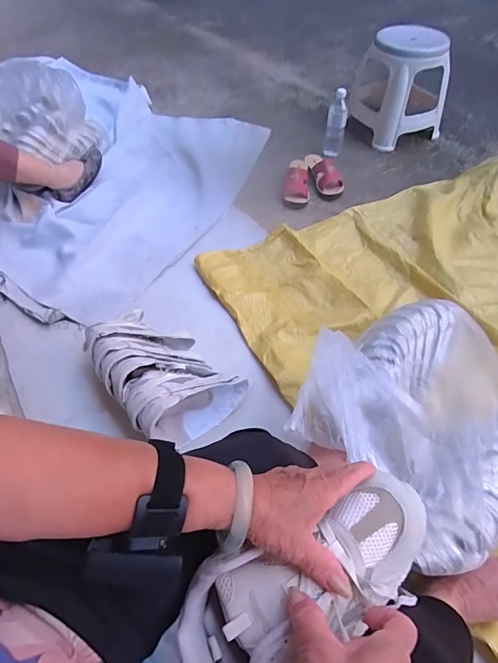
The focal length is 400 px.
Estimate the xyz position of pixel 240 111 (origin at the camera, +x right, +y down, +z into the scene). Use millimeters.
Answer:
(-34, -908, 1659)

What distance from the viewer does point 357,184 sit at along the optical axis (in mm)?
1364

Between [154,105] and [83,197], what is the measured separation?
0.636m

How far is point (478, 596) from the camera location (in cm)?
59.1

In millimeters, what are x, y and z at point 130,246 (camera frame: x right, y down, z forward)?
(-340, -244, 1155)

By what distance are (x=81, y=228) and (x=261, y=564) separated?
1137mm

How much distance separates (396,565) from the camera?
350mm

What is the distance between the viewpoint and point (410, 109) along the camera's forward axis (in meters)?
1.479

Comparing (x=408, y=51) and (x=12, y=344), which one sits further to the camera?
(x=408, y=51)

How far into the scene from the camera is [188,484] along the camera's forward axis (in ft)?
0.952

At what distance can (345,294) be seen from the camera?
3.378ft

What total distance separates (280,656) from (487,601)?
0.466 metres

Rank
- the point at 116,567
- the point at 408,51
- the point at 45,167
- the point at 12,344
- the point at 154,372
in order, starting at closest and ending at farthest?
the point at 116,567 → the point at 154,372 → the point at 12,344 → the point at 45,167 → the point at 408,51

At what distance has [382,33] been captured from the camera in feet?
4.638

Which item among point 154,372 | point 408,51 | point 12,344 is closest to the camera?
point 154,372

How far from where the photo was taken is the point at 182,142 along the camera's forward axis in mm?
1458

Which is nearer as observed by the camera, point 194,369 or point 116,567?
point 116,567

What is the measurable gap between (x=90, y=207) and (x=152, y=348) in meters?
0.692

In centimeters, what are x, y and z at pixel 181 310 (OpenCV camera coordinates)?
(-17.5, -5.5, 103.8)

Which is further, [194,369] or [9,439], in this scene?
[194,369]

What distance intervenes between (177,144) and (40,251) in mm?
633

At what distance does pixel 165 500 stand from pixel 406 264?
102.5cm

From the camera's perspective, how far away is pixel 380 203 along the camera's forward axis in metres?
1.305
